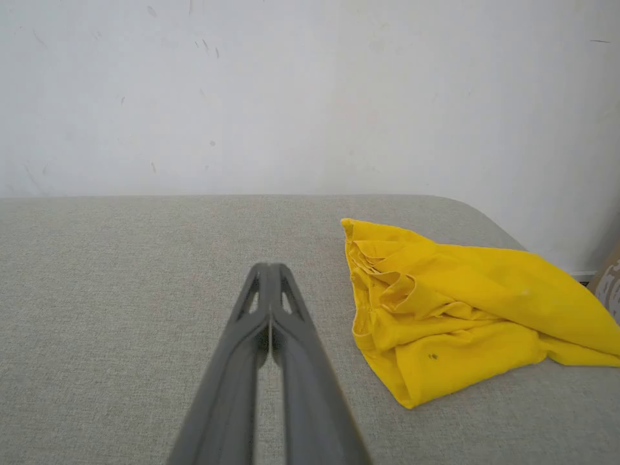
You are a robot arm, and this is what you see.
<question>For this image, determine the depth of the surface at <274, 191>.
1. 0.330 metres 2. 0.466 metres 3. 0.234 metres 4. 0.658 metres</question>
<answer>4</answer>
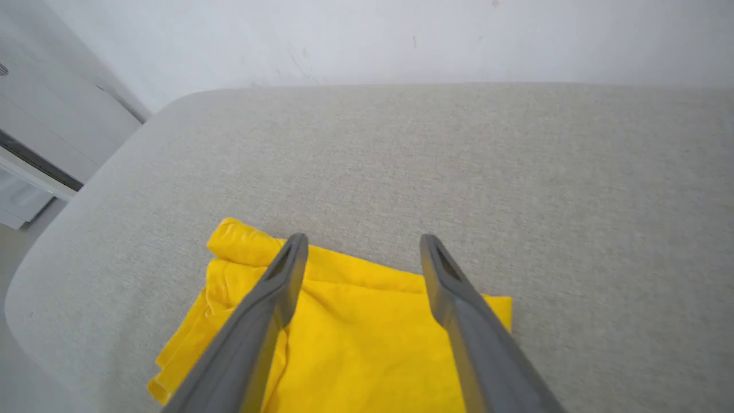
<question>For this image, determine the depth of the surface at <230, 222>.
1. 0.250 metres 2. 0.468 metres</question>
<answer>1</answer>
